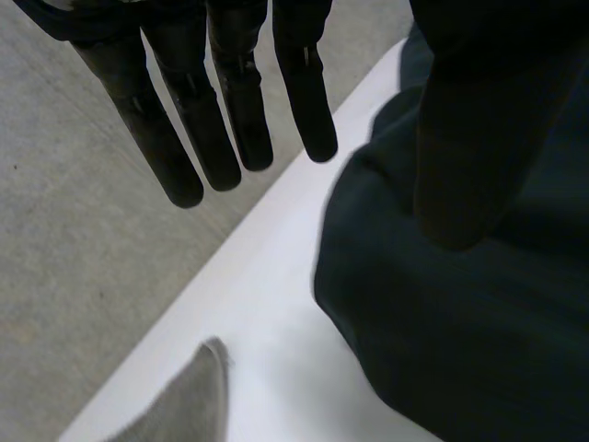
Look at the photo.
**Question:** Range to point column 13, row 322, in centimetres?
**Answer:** It's roughly 52.5 centimetres from the lens.

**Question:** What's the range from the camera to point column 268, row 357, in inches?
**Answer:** Point column 268, row 357 sits about 12.8 inches away.

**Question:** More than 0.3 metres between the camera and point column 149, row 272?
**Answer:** yep

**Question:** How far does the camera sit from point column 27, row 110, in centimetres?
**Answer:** Roughly 53.5 centimetres from the viewpoint.

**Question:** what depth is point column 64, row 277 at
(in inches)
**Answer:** Roughly 22.0 inches from the viewpoint.

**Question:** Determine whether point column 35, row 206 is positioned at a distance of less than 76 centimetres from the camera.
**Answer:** yep

